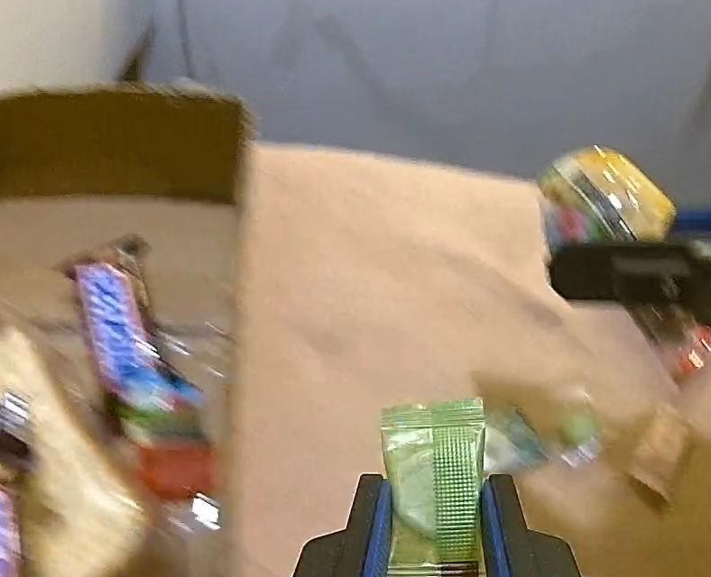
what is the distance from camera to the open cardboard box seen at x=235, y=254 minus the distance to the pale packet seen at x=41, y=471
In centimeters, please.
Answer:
Approx. 10.4 cm
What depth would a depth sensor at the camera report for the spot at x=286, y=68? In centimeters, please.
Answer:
Approx. 68.0 cm
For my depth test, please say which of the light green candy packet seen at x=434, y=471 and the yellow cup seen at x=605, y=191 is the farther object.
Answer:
The yellow cup
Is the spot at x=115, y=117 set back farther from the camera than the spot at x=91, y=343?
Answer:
Yes
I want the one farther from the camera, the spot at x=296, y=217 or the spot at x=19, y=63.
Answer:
The spot at x=19, y=63
